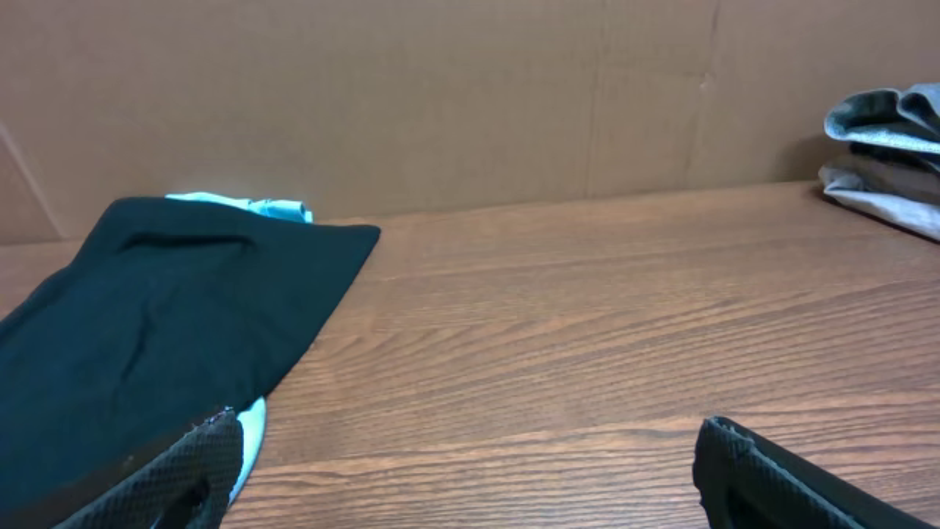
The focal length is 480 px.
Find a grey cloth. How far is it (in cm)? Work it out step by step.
Pixel: (886, 118)
Endpoints: (881, 88), (881, 146)
Apparent size = 146 - 88 = 58 px
Physical size ~ 6.6 cm
Distance = focal length * physical size / apparent size = 480 * 6.6 / 58 = 54.6 cm
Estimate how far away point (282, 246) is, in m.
0.501
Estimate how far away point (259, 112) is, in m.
0.526
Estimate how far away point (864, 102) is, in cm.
53.9
